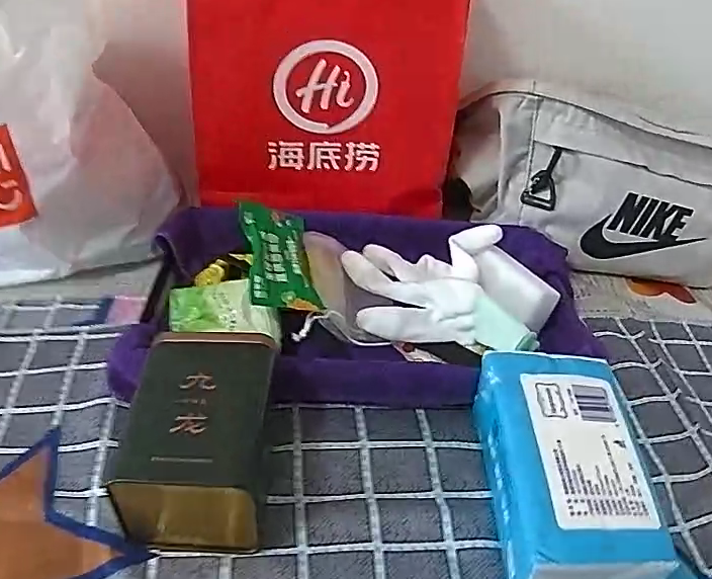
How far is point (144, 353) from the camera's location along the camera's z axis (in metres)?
0.397

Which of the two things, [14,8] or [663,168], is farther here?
[663,168]

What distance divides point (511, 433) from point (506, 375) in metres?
0.047

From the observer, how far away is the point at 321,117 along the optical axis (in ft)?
1.727

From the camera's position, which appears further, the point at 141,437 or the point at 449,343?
the point at 449,343

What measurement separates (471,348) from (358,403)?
9.7 cm

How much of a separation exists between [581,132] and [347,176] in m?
0.219

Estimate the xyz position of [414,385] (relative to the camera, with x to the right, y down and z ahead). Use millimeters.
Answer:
(39, 63, 409)

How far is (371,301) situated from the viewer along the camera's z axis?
49.6 cm

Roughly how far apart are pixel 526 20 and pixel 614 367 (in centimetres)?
37.4

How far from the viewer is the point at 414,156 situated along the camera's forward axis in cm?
55.2

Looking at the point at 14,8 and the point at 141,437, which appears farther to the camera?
the point at 14,8

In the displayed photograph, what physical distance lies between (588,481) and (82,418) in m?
0.324

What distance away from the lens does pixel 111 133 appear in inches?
18.74

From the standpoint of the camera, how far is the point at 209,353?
0.364 m

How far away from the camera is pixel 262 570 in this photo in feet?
1.012

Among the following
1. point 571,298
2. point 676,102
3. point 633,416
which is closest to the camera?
point 633,416

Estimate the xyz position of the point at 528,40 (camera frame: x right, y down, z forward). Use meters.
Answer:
(0.177, -0.275, 0.615)

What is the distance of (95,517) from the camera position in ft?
1.072

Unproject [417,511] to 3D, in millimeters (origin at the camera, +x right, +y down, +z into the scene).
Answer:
(36, 130, 349)

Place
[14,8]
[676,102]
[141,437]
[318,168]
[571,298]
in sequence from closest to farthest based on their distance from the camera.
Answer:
[141,437], [14,8], [571,298], [318,168], [676,102]

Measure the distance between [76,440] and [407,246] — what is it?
1.098 ft

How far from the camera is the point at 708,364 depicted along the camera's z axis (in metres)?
0.509
